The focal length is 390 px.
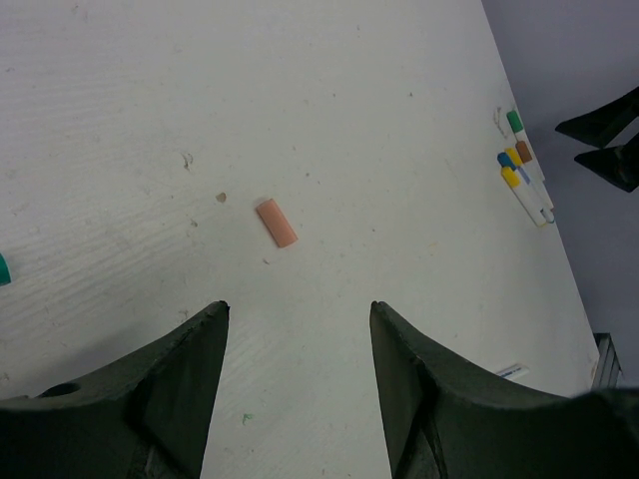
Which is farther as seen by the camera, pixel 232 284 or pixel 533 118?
pixel 533 118

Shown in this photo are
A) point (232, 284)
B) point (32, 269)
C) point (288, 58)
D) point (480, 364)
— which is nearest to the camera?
point (32, 269)

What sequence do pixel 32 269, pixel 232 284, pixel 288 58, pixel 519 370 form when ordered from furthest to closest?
1. pixel 519 370
2. pixel 288 58
3. pixel 232 284
4. pixel 32 269

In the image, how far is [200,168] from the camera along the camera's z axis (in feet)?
0.725

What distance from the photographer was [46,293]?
0.536 feet

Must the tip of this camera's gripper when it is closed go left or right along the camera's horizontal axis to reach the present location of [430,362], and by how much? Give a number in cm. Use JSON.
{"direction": "right", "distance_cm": 3.2}

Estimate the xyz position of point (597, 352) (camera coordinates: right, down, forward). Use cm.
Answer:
(46.2, 18.8, 65.4)

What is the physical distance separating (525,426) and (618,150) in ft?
1.849

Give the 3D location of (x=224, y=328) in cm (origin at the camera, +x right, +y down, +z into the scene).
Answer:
(-3.6, 3.0, 13.7)

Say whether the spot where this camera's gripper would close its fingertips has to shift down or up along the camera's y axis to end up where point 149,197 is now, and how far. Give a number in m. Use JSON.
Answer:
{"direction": "up", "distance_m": 0.048}

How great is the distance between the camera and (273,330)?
0.236 m

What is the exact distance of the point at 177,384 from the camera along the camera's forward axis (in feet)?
0.295

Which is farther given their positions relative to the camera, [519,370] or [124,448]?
[519,370]

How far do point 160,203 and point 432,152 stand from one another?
11.18 inches

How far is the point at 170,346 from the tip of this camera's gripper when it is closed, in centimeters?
6.0

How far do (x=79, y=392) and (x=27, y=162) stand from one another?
0.473 ft

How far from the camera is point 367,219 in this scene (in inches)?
12.23

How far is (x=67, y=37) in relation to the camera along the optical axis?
18.5 cm

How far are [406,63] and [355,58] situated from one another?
8.2 cm

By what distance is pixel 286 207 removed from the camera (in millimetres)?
258

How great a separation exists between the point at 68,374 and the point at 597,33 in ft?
2.286

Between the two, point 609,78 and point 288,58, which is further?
point 609,78

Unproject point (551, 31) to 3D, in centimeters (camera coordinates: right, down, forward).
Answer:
(32.8, -30.7, 55.9)

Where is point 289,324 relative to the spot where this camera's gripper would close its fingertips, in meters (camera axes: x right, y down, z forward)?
(-0.015, 0.027, 0.096)

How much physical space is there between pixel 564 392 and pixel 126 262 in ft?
1.905

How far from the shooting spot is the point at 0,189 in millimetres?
159

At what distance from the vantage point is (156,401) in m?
0.078
